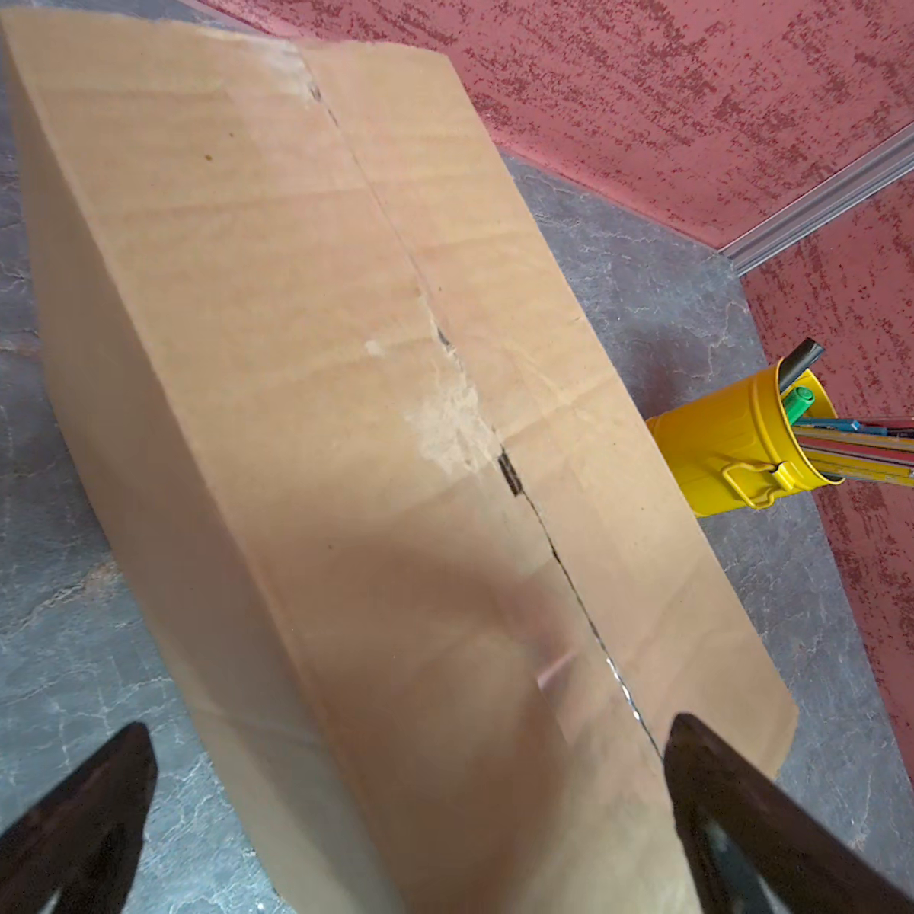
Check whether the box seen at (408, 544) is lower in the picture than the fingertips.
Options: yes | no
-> no
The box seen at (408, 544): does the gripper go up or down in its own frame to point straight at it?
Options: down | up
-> up
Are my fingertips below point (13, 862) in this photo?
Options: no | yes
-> no
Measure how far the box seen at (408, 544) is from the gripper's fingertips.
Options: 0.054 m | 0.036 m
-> 0.036 m
